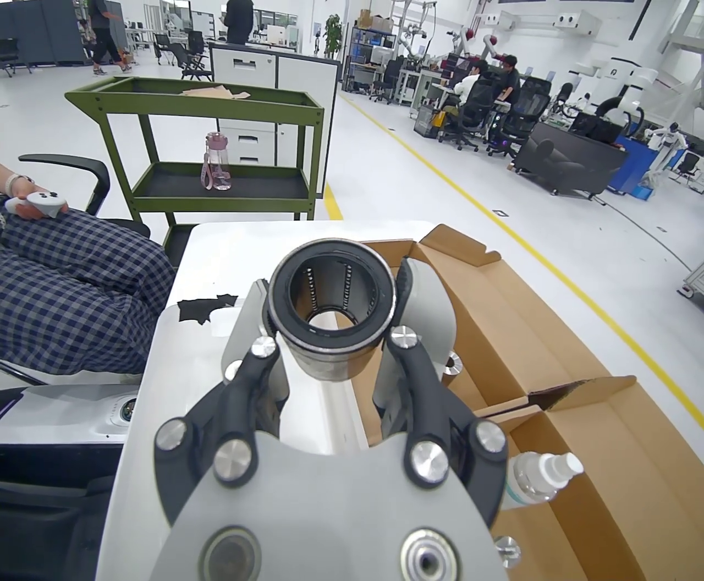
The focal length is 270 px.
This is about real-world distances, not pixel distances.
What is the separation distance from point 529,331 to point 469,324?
0.606 ft

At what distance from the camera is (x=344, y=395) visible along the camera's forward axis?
26.0cm

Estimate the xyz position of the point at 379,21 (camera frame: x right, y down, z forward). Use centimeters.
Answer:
(72.7, -543.6, 511.6)

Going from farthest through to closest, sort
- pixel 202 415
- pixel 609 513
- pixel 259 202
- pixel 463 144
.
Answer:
pixel 463 144, pixel 259 202, pixel 609 513, pixel 202 415

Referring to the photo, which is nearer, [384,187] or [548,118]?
[384,187]

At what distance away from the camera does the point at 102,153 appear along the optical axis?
219.1 cm

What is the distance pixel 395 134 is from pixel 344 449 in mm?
4353

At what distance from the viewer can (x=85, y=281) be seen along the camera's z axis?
0.552 m

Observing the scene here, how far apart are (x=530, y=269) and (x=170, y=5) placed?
7.608m

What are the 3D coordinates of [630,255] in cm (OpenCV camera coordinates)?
(263.1, -25.0, 221.1)

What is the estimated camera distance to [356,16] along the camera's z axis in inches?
204.84

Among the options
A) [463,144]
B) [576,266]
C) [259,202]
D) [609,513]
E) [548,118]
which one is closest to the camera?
[609,513]

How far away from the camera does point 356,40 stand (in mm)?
5249

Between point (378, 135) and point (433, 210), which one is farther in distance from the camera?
point (378, 135)

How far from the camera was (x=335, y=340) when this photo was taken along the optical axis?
98 mm

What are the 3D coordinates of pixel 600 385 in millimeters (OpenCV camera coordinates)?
(334, 135, 317)

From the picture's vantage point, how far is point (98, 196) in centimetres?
71.9

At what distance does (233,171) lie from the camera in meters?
1.190

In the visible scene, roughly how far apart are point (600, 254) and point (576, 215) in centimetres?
83.3

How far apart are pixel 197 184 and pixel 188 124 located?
8.646 feet

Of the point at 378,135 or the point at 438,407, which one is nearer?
the point at 438,407

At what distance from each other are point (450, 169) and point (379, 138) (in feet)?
3.688

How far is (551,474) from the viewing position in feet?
0.634
